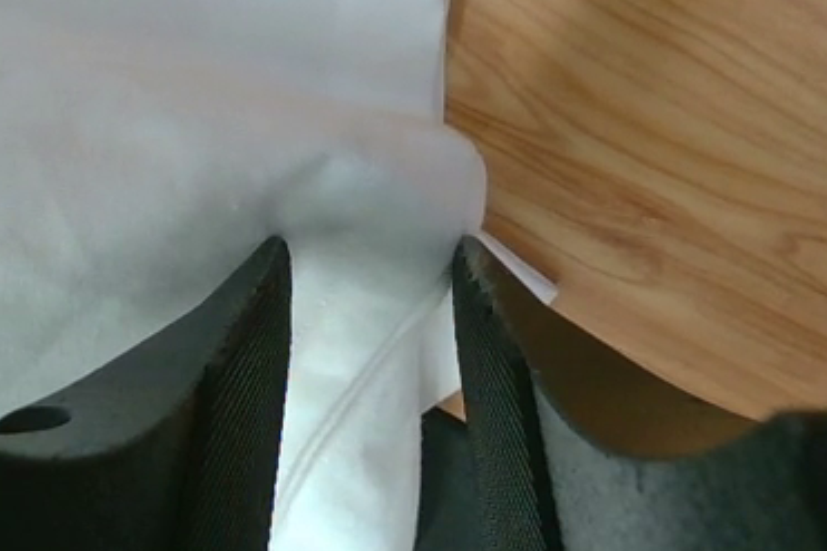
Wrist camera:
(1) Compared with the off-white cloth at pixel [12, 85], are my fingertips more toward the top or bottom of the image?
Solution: bottom
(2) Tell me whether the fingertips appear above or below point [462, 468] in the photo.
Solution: above
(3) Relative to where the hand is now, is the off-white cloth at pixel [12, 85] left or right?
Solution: left
